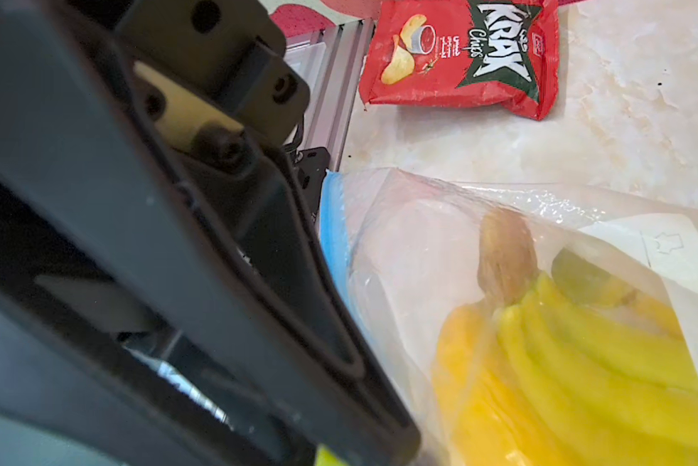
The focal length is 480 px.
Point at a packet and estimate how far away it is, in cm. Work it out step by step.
Location: (458, 53)
Edges: (370, 46), (559, 55)
Apparent span = sqrt((559 - 370)**2 + (55 - 46)**2) = 189 px
True span ~ 19.0 cm
Depth = focal length * true span / apparent span = 480 * 19.0 / 189 = 48.3 cm
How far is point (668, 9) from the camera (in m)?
0.458
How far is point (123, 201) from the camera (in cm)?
6.6
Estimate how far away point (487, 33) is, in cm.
47.3
